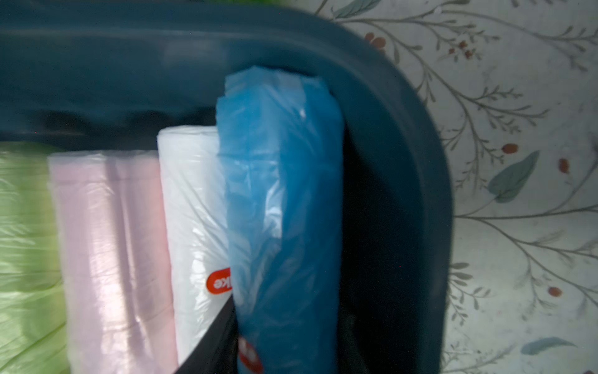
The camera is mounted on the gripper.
| distance camera to point (491, 255) | 0.127m. |
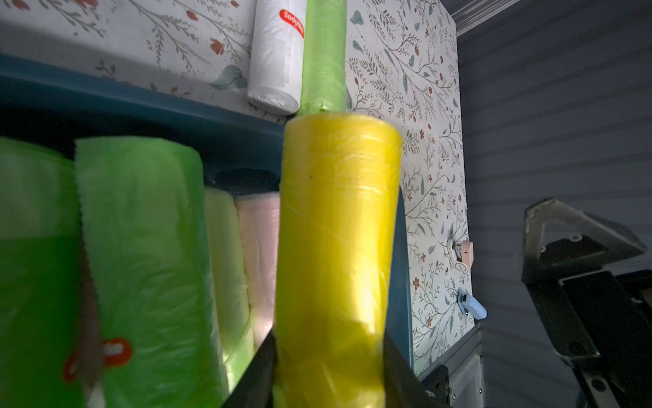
| distance camera to point (376, 38) | 0.346m. |
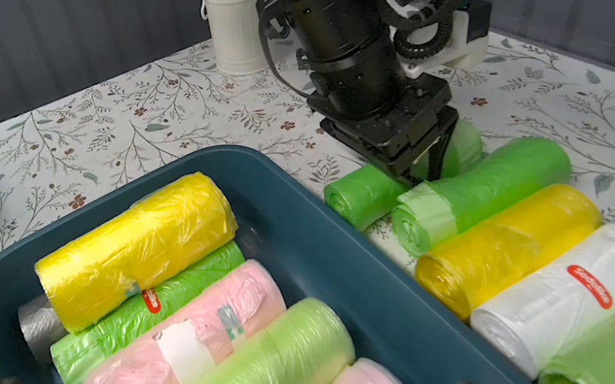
| distance camera to point (433, 155) | 0.368m. |
